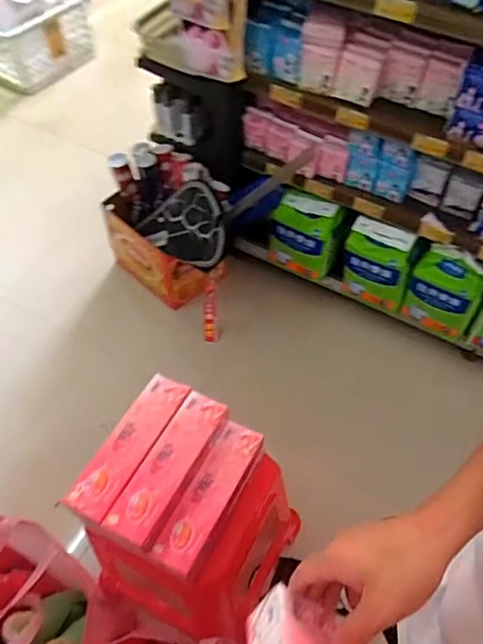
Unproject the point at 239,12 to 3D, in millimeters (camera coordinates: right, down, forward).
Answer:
(-2, -694, 1233)

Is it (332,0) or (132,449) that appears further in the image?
(332,0)

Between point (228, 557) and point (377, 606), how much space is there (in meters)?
0.630

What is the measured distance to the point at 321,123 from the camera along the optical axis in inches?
58.16

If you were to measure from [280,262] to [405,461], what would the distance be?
0.839m

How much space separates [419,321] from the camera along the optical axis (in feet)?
5.159

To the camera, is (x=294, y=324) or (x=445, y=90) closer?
(x=445, y=90)

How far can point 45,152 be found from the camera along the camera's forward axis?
6.833 feet

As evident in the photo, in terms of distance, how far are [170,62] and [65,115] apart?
819 mm

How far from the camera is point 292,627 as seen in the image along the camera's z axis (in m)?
0.406

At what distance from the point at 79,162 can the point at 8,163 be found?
0.821 feet

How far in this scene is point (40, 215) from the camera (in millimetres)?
2108

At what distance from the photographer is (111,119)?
6.895ft

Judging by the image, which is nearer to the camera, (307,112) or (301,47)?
(301,47)

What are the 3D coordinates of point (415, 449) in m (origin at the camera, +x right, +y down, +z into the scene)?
(0.620, 0.451, 1.827)

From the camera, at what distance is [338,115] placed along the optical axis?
133.6cm

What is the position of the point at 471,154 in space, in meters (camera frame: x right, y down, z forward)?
(0.536, -0.388, 1.225)

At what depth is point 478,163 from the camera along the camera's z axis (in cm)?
122.1

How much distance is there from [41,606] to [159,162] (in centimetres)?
124.6

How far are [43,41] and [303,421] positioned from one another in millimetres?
1864

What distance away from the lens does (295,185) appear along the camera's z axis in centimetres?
153.6

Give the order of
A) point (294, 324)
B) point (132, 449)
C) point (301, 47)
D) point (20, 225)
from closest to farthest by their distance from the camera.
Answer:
1. point (132, 449)
2. point (301, 47)
3. point (294, 324)
4. point (20, 225)

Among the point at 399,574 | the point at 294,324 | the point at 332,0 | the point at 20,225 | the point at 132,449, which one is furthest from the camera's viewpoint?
the point at 20,225
